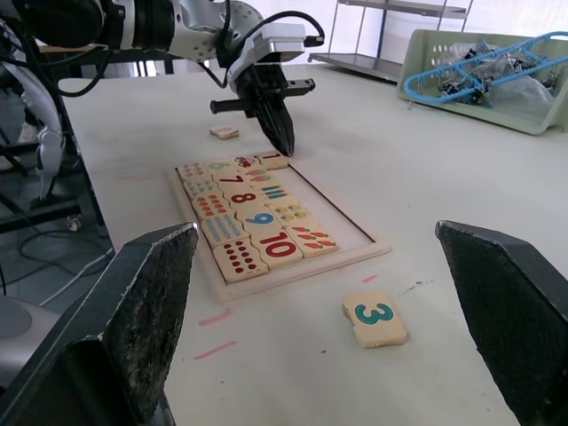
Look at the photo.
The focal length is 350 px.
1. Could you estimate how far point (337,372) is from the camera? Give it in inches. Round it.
7
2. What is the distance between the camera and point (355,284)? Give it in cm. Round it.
22
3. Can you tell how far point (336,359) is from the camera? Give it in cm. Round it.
17
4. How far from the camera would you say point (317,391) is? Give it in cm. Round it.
16
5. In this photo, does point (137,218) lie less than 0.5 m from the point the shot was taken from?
yes
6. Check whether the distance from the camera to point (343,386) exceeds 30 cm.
no
